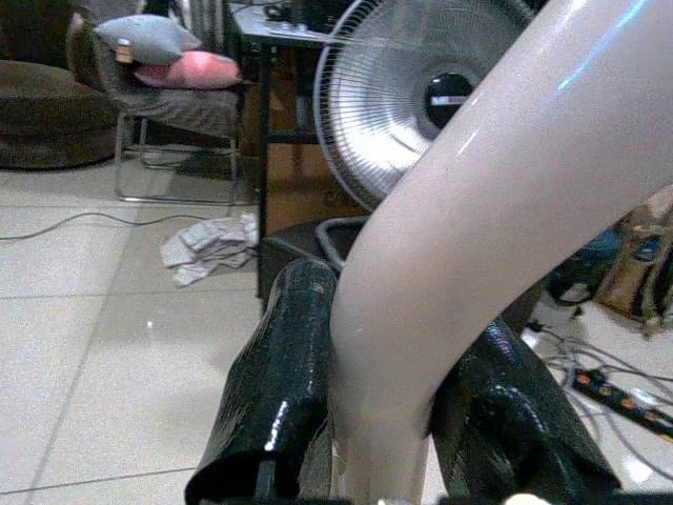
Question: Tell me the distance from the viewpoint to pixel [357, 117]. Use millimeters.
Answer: 698 mm

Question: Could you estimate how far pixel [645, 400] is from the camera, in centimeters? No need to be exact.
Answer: 95 cm

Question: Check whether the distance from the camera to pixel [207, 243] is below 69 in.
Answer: yes

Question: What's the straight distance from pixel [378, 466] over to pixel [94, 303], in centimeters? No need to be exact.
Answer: 115 cm

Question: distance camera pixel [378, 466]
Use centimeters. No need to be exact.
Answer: 8 cm

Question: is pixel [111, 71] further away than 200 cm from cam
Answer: no

